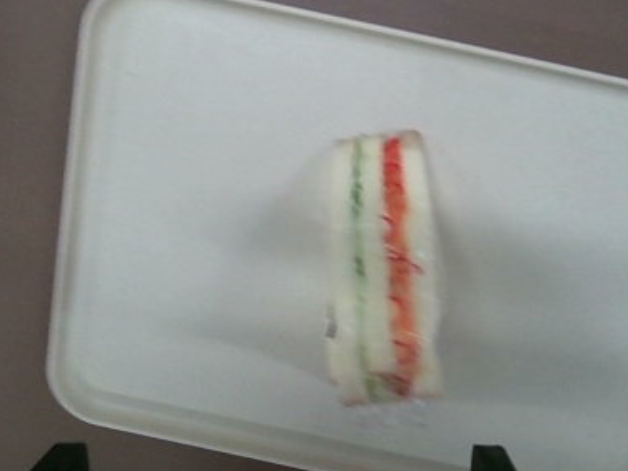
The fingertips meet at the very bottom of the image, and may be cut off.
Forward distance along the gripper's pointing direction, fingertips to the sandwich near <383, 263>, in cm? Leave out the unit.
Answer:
15.7
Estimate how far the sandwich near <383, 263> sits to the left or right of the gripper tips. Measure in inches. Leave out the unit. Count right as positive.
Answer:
1.5
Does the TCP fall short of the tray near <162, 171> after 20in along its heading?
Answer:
no
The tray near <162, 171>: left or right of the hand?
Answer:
left
